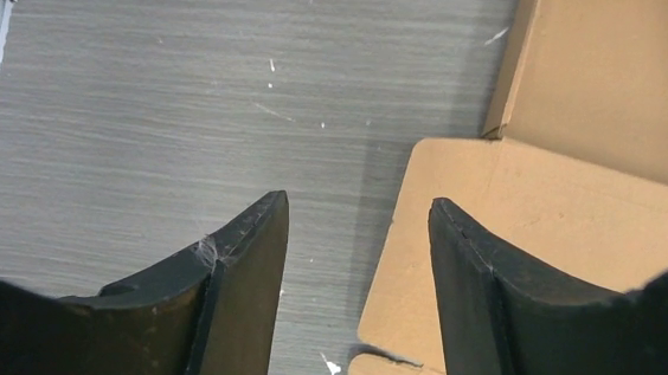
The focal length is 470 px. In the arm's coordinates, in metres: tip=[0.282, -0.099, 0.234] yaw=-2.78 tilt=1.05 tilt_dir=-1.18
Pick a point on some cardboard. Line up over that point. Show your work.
Cardboard: at (633, 62)
Going straight down, the gripper lands at: (369, 213)
Offset right in the image ≈ 0.208 m
Offset up in the image ≈ 0.121 m
Image right, in the arm's axes = (cos(yaw), sin(yaw)) = (cos(-2.78), sin(-2.78)) = (-0.935, -0.354)
Image up, in the arm's axes = (-sin(yaw), cos(yaw)) = (0.354, -0.935)
Move = offset right × image right + offset up × image up = 0.208 × (-0.935, -0.354) + 0.121 × (0.354, -0.935) = (-0.152, -0.187) m
New position = tip + move = (0.282, -0.099) + (-0.152, -0.187) = (0.130, -0.286) m
Distance to move = √((-0.152)² + (-0.187)²) = 0.241 m
Lined up before moving (within 0.02 m)? 0.241 ≥ 0.02, so no
